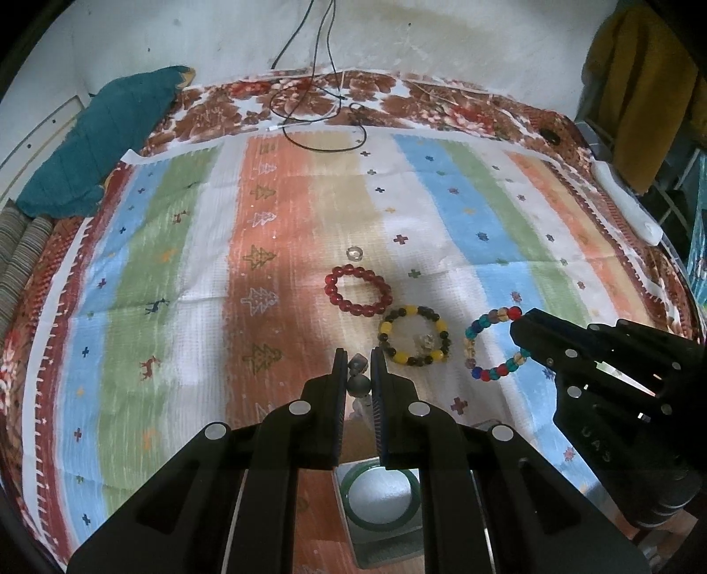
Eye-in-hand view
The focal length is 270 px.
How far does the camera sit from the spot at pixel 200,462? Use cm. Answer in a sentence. The depth of the spot at pixel 200,462 is 4.9 centimeters.
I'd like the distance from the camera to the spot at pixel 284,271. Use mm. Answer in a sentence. From where the picture was taken, the spot at pixel 284,271 is about 318 millimeters away.
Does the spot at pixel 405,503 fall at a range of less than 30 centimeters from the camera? yep
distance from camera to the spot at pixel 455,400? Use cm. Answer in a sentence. The spot at pixel 455,400 is at a depth of 25.6 centimeters.
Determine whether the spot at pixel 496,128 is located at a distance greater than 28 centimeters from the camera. yep
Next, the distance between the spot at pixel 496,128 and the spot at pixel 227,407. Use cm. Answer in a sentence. The actual distance between the spot at pixel 496,128 and the spot at pixel 227,407 is close to 96.7 centimeters.
